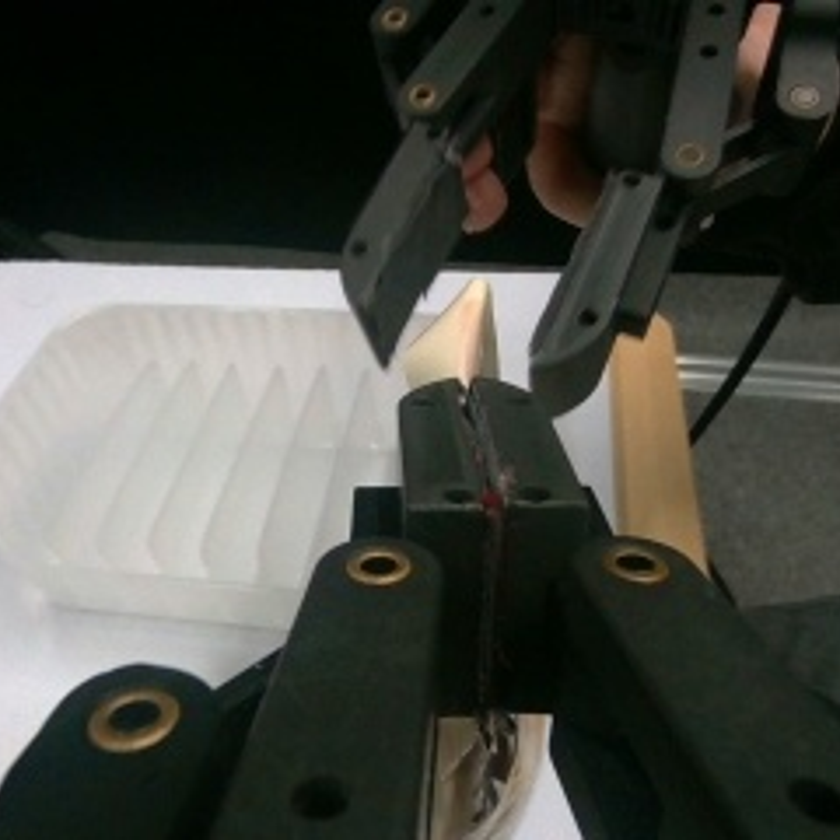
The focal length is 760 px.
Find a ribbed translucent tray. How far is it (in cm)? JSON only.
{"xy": [187, 428], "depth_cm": 39.5}
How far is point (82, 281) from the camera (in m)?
0.60
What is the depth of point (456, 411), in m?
0.10
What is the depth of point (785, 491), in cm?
120.2
